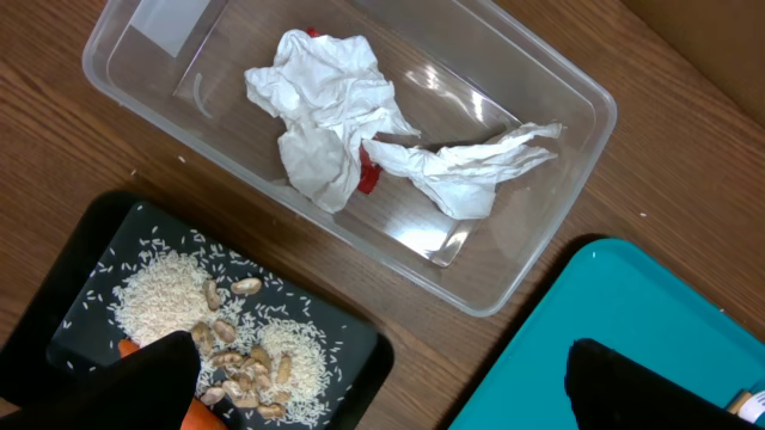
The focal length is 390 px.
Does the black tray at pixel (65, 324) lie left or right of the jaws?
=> I'd say left.
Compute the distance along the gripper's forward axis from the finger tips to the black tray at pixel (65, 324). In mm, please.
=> About 182 mm along the axis.
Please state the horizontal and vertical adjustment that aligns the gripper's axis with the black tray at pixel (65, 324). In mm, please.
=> It's 273 mm left and 155 mm down in the gripper's frame.
